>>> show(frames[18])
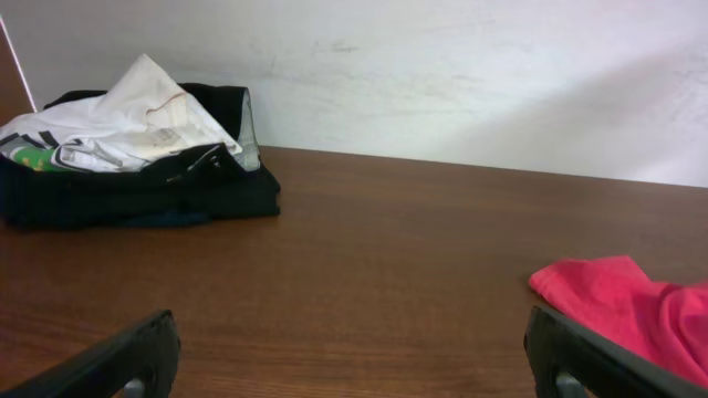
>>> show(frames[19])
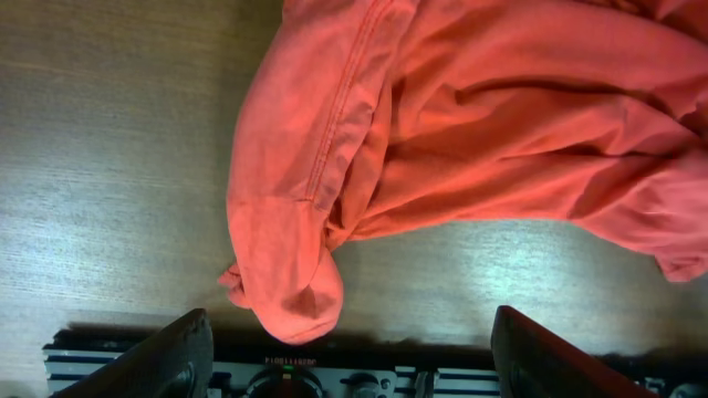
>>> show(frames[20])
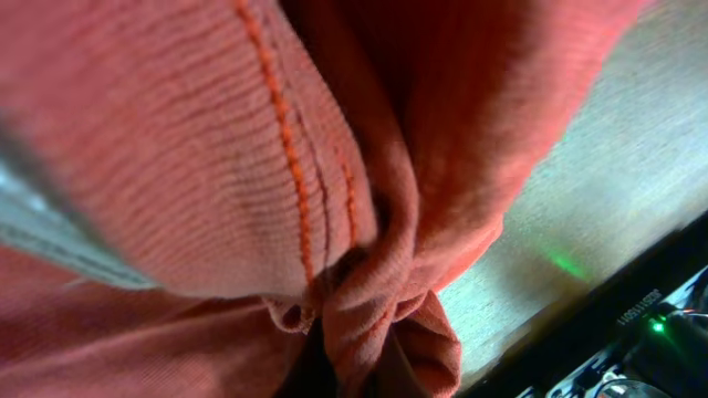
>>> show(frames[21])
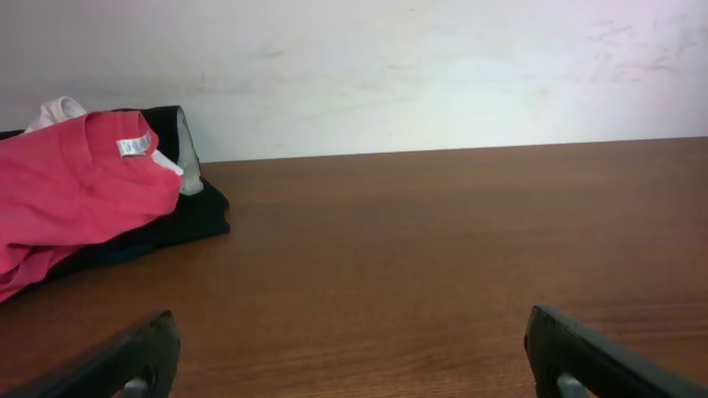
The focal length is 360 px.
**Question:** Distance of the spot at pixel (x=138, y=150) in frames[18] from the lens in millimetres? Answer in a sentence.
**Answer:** The depth is 402 mm.

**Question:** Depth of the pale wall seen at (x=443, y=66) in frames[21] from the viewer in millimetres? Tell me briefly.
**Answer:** 581 mm, roughly.

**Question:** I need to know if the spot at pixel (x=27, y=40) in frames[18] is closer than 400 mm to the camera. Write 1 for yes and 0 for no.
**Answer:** 0

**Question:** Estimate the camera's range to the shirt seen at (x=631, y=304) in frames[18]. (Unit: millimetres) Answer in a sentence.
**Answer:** The shirt seen at (x=631, y=304) in frames[18] sits about 343 mm away.

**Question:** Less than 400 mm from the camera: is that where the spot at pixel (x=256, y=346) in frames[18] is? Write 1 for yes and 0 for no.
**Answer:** 1

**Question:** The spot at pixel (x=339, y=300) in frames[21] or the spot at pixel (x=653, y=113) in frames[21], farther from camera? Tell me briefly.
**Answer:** Farther: the spot at pixel (x=653, y=113) in frames[21]

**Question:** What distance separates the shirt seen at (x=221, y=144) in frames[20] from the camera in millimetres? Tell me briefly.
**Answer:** About 60 mm.

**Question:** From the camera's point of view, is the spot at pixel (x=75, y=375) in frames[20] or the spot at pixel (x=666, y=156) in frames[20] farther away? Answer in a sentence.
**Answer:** The spot at pixel (x=666, y=156) in frames[20] is further.

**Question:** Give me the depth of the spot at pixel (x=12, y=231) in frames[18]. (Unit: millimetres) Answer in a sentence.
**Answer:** The depth is 376 mm.

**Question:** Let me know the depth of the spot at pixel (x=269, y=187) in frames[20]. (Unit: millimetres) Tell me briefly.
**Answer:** 65 mm, roughly.

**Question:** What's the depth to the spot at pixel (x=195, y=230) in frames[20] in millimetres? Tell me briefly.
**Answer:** About 66 mm.

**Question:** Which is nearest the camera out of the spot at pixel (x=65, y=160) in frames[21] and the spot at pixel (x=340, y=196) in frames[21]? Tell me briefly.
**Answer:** The spot at pixel (x=65, y=160) in frames[21].

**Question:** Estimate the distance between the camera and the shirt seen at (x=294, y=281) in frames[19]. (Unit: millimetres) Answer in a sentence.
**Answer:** I'd say 267 mm.

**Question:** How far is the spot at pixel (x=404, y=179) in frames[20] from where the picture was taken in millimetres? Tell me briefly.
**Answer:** Close to 81 mm.

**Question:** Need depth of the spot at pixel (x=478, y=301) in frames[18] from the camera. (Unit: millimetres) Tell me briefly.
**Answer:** Roughly 347 mm from the viewpoint.

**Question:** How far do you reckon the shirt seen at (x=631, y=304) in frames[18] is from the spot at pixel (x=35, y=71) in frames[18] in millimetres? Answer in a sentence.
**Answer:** It's about 878 mm.

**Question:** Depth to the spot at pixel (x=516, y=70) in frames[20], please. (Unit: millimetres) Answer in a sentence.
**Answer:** That's 74 mm.

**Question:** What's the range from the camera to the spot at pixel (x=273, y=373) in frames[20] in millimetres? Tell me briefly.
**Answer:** Estimated at 149 mm.

